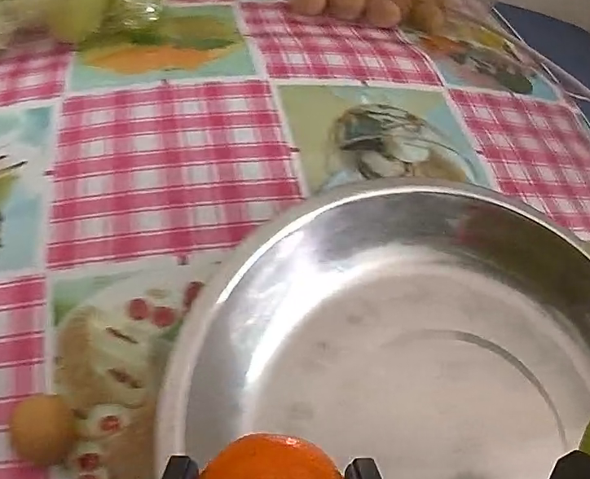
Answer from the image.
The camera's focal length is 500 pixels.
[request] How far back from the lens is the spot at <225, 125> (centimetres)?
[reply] ~26.8 centimetres
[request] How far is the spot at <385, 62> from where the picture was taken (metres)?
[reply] ~0.331 metres
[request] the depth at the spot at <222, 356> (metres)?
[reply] ~0.168 metres
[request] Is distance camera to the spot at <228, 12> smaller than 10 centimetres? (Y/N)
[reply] N
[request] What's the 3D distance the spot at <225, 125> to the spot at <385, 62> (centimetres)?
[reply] ~13.3 centimetres
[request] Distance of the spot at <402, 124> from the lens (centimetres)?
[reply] ~29.4 centimetres
